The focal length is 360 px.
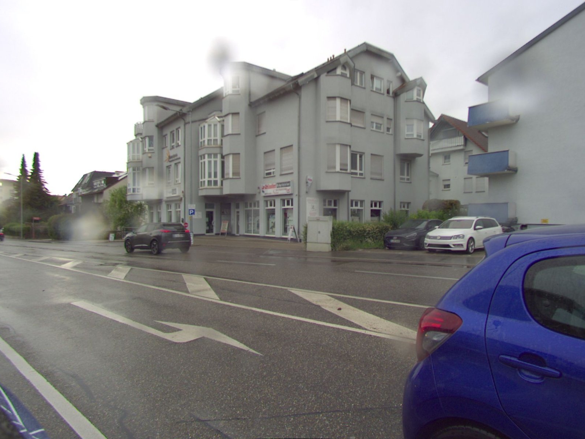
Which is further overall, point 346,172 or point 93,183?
point 93,183

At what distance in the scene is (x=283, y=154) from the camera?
926 inches

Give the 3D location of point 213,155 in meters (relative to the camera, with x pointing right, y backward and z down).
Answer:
(-5.87, -27.30, -4.64)

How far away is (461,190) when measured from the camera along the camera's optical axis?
38.2 meters

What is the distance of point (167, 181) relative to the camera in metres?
32.4

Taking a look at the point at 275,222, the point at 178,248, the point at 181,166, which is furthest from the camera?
the point at 181,166

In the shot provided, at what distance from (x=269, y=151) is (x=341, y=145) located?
5.19m

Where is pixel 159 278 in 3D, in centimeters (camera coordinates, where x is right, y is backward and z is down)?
(-351, -972, 153)

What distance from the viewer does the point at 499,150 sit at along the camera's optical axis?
65.7 feet

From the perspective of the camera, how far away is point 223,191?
27289 mm

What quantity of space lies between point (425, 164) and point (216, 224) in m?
17.7

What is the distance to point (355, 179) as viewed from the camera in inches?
976

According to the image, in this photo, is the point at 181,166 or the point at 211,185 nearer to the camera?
the point at 211,185

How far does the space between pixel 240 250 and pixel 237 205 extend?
10.6 meters

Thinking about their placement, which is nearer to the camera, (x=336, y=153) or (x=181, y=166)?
(x=336, y=153)

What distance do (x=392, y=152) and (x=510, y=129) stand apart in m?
8.71

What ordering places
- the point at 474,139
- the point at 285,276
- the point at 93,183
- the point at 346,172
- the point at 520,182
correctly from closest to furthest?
the point at 285,276, the point at 520,182, the point at 346,172, the point at 474,139, the point at 93,183

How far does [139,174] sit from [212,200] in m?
9.37

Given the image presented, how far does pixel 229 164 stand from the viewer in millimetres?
25841

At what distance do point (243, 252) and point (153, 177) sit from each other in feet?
64.3

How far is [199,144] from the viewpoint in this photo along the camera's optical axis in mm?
28300

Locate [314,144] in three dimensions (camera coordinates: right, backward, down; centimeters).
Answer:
(135, -2257, -452)

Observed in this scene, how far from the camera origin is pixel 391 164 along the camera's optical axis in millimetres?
27096
